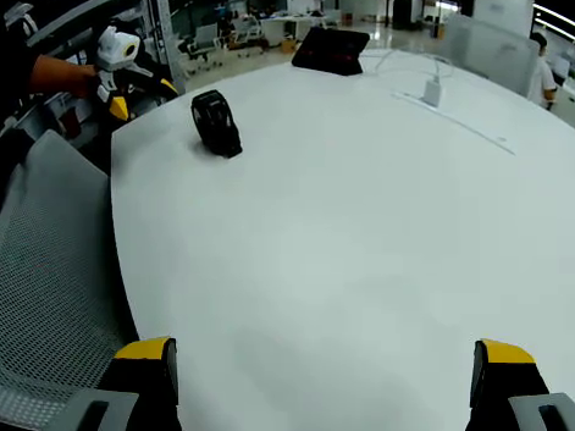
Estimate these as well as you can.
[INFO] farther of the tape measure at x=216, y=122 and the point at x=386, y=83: point at x=386, y=83
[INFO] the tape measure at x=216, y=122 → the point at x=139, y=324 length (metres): 0.272
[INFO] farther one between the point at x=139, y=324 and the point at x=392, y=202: point at x=392, y=202
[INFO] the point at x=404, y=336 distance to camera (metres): 0.169
